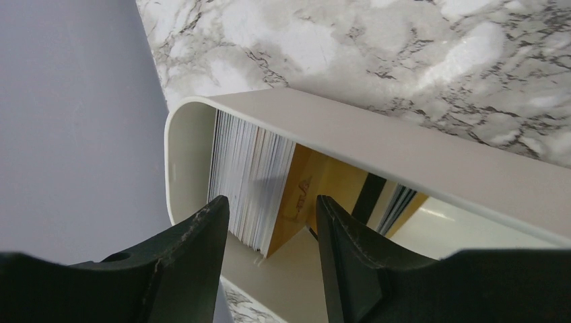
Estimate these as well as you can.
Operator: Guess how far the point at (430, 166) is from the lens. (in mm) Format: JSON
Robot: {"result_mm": 105}
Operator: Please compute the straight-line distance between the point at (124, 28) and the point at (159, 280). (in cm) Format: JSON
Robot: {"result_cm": 31.7}
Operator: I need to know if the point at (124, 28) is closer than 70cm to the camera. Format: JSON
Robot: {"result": true}
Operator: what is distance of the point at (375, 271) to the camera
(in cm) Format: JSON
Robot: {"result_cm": 5.8}
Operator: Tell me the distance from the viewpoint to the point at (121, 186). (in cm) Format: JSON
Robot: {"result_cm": 28.6}
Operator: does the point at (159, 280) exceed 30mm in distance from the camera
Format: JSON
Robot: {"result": true}
